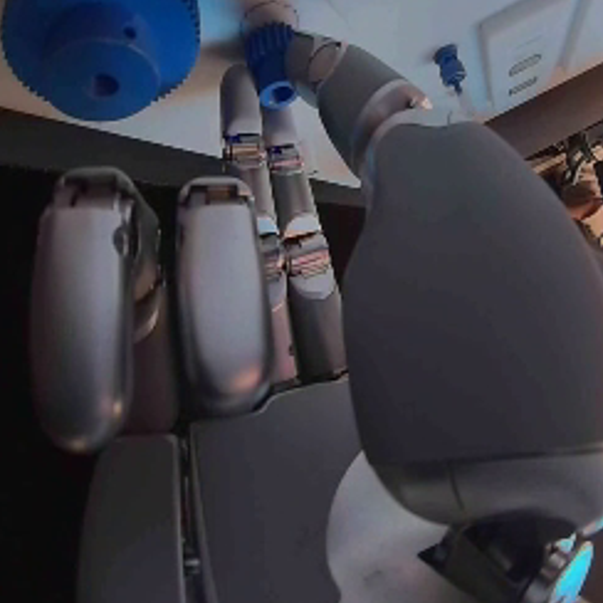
Which object, the blue gear at pixel (102, 21) or pixel (191, 117), has more distance to the camera?
Answer: pixel (191, 117)
Is pixel (154, 105) at less than 3 inches from the camera?
Answer: no
Between pixel (77, 30) and pixel (270, 48), what's closest to the camera?
Answer: pixel (77, 30)
Which of these two is further from the camera: pixel (109, 107), pixel (80, 43)?
Answer: pixel (109, 107)
Say the depth of pixel (198, 13). In inches, please.
Answer: 3.3
